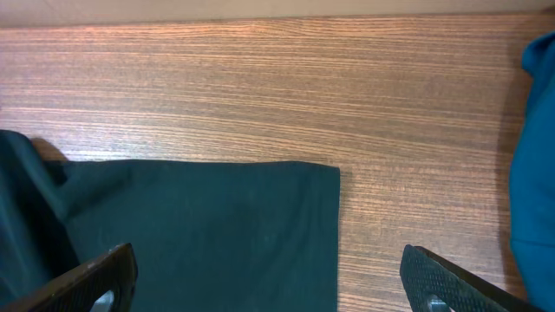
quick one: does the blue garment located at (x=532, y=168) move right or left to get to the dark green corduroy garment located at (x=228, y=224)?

Left

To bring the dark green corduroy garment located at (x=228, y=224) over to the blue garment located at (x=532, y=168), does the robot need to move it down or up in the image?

Up

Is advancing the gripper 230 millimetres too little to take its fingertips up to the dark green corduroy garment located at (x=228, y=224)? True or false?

False

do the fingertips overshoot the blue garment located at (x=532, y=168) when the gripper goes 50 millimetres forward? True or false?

False

